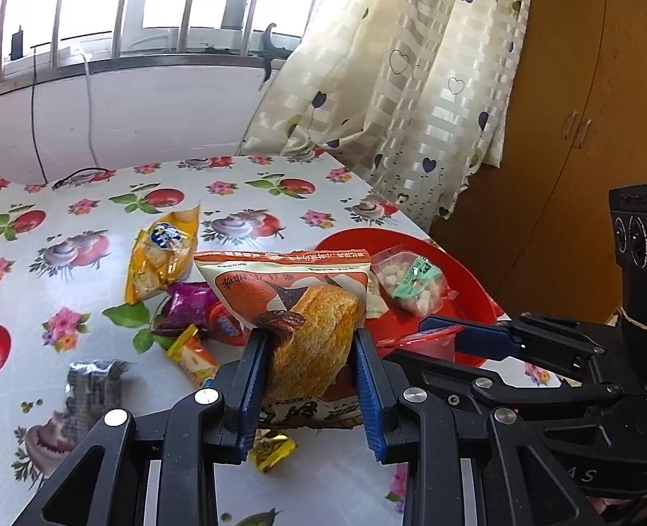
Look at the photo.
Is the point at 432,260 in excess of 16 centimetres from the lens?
yes
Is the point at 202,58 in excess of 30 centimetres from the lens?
yes
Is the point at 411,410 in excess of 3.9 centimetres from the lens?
yes
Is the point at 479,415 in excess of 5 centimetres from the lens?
yes
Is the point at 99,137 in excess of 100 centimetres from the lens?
no
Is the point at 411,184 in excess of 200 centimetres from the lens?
no
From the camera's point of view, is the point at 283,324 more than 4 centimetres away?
yes
